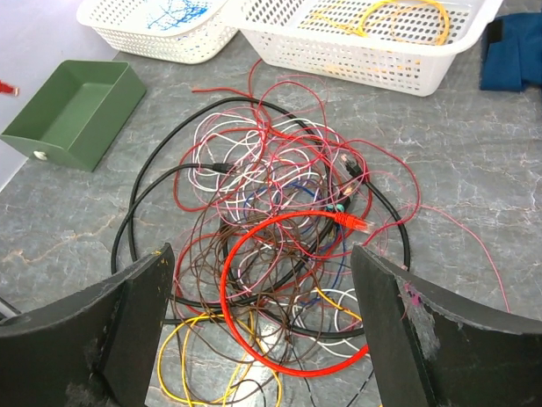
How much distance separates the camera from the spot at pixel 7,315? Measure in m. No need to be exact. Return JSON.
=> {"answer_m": 0.46}
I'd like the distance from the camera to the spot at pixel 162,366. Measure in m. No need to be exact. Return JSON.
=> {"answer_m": 0.38}
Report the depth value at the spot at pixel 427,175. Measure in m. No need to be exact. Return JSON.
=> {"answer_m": 0.41}
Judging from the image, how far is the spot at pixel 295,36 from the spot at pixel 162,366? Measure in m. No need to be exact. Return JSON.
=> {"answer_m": 0.43}
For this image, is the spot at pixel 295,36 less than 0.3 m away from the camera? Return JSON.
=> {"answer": false}
